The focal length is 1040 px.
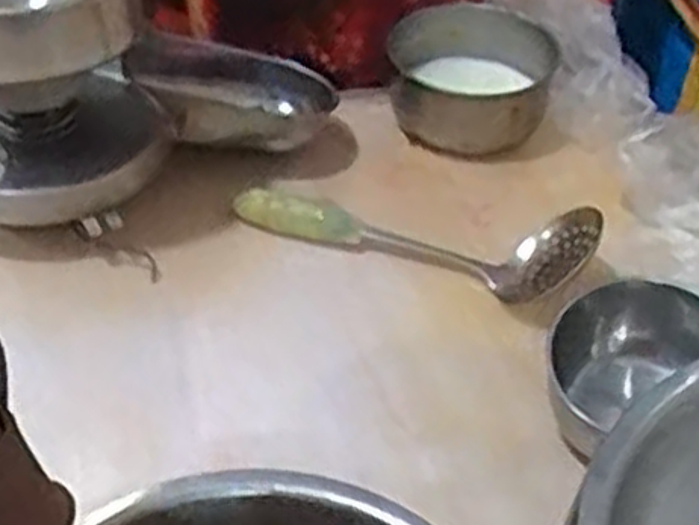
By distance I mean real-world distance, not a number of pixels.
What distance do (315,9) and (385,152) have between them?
0.18m

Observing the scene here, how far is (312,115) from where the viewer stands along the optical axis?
3.438ft

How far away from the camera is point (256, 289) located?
0.96 metres

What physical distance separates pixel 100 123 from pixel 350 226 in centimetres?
28.6

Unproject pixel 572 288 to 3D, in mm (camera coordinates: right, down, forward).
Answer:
(190, 22, 889)

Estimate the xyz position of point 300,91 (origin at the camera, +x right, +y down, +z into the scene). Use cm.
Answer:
(-4.9, -17.0, 106.3)

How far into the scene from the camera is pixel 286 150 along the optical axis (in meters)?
1.01

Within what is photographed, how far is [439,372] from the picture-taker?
862mm

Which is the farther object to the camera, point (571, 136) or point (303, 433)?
point (571, 136)

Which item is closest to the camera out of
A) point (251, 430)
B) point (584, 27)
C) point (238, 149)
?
point (251, 430)

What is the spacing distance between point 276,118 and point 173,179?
5.19 inches

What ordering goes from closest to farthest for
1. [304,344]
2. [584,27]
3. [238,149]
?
[304,344] < [238,149] < [584,27]

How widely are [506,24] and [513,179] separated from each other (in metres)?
0.18

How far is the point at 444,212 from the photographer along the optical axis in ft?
3.37

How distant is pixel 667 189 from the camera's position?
1006mm

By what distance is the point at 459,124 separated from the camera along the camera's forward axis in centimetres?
109.0

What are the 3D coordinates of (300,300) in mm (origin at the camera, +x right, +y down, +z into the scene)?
(-45, 35, 953)

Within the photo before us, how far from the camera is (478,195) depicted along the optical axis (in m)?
1.06

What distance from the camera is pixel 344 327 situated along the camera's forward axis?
91.9 cm

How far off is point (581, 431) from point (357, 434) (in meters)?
0.17

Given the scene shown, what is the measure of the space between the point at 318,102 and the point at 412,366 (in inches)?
12.62

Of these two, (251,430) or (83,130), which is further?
(83,130)

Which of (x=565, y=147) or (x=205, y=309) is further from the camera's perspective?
(x=565, y=147)
